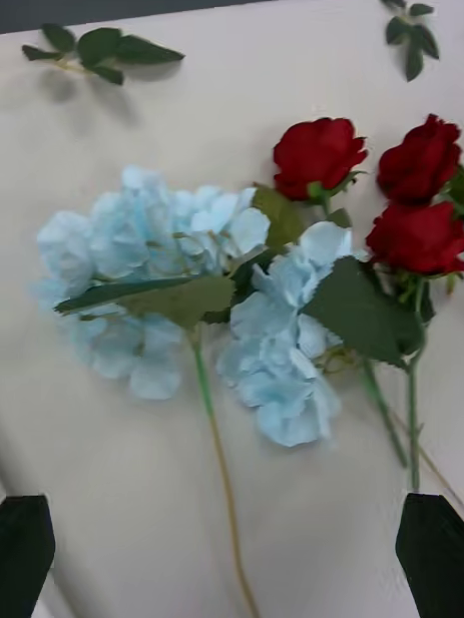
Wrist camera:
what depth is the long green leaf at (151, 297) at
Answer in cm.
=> 21.8
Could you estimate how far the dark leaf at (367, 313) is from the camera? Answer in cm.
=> 25.9
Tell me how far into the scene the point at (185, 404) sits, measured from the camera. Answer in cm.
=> 28.8
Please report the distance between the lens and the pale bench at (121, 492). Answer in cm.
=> 25.5
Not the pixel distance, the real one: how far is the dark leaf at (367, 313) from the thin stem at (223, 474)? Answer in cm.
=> 15.2
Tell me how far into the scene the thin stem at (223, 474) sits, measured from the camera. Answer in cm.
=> 28.2
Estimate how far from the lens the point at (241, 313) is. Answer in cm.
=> 30.0
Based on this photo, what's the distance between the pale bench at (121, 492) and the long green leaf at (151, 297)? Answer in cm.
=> 13.5
